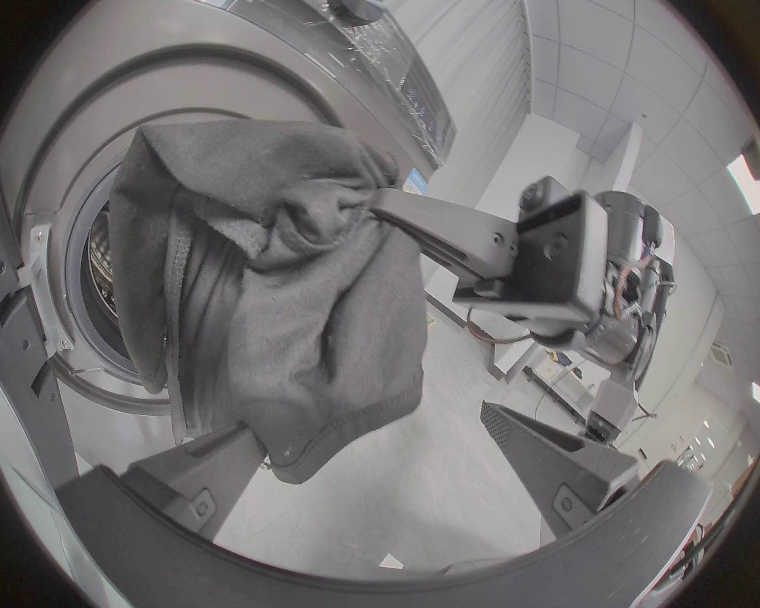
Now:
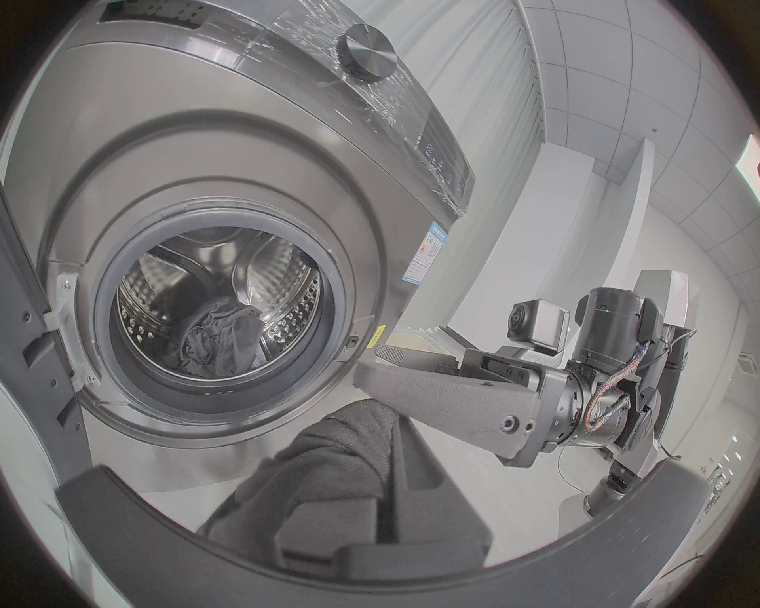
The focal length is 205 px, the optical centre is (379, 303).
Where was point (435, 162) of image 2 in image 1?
[417, 107]
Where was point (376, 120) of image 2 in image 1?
[360, 60]
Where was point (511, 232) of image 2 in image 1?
[490, 199]
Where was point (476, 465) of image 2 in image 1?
[456, 421]
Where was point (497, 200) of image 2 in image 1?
[478, 166]
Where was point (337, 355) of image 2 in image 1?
hidden
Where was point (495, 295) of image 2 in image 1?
hidden
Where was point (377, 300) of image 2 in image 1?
hidden
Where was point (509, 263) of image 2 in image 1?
hidden
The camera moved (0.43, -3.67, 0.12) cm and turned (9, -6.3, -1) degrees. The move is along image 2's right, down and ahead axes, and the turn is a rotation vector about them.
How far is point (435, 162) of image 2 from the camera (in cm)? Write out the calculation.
Same point in image 1: (417, 107)
Lens distortion: too large to triangulate
Depth ≈ 23.9 cm
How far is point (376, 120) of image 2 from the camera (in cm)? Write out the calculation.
Same point in image 1: (360, 60)
Lens distortion: too large to triangulate
Depth ≈ 16.2 cm
